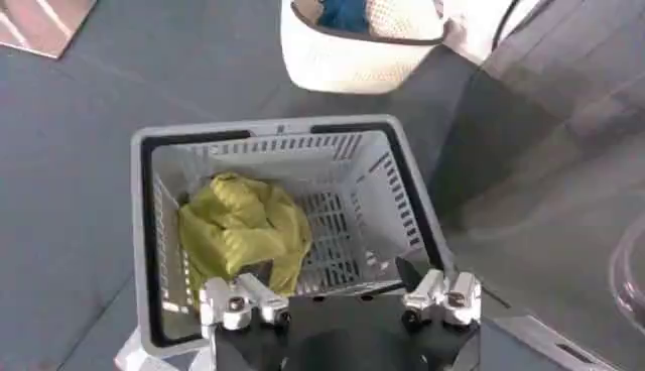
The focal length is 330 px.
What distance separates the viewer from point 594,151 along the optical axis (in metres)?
0.378

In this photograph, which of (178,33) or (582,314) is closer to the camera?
(582,314)

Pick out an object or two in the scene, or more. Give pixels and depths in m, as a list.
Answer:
- crumpled yellow-green cloth [243, 232]: 0.541 m
- grey slatted plastic basket [413, 212]: 0.536 m

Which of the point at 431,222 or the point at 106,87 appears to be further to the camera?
the point at 106,87

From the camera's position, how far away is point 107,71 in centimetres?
72.5

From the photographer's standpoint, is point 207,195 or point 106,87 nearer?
point 207,195

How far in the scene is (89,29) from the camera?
0.760 metres

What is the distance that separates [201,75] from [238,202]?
388mm

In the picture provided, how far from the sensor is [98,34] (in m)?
0.759

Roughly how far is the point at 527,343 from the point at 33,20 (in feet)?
4.175

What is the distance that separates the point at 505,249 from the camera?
0.517 m

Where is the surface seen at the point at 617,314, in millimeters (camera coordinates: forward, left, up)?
(484, -430, -182)

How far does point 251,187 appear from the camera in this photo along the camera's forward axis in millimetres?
602

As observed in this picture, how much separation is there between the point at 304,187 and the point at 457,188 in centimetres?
30.3

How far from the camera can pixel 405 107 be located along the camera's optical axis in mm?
909

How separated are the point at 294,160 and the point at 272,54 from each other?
40.3cm

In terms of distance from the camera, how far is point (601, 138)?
37.2 centimetres

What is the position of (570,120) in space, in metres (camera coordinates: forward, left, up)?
(0.437, -0.328, 0.092)
